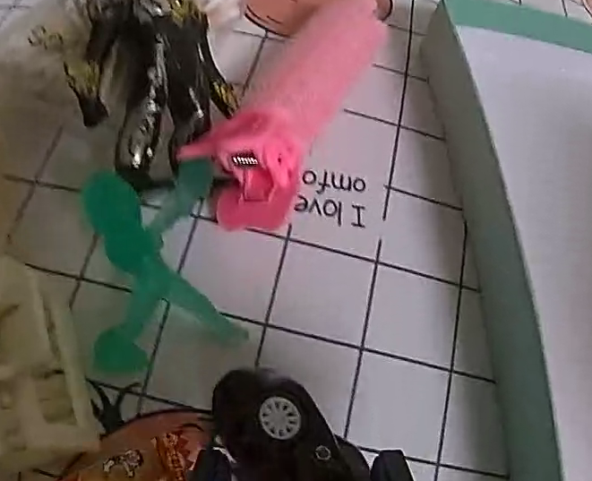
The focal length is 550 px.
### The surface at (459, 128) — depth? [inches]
7.4

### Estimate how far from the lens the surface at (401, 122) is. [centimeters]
20.2

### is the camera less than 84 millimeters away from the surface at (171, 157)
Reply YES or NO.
NO

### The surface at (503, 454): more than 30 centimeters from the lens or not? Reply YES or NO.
NO

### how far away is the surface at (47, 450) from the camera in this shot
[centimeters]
11.0

